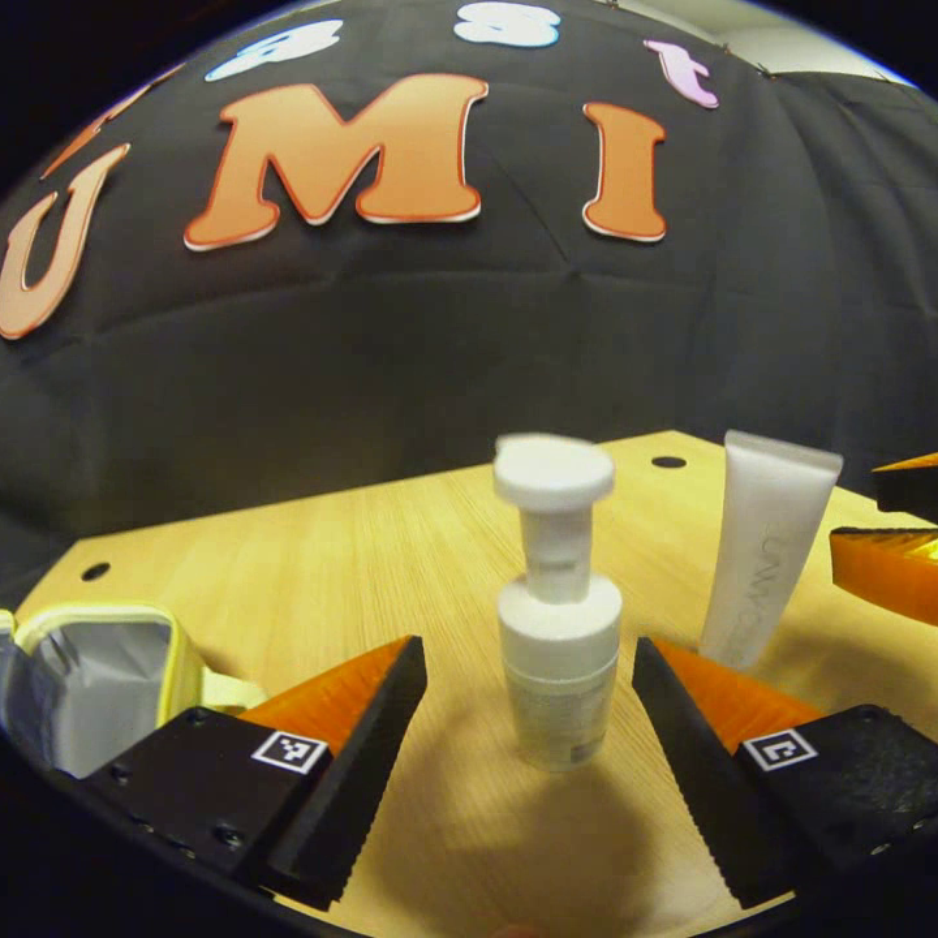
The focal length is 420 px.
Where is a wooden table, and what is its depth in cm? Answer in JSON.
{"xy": [321, 573], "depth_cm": 38.6}
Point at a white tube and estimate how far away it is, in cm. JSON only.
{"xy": [766, 547], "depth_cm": 18.1}
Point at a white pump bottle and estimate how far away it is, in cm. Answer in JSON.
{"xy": [558, 612], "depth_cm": 12.3}
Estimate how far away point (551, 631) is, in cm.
11.9
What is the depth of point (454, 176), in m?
0.409
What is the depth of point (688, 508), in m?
0.487
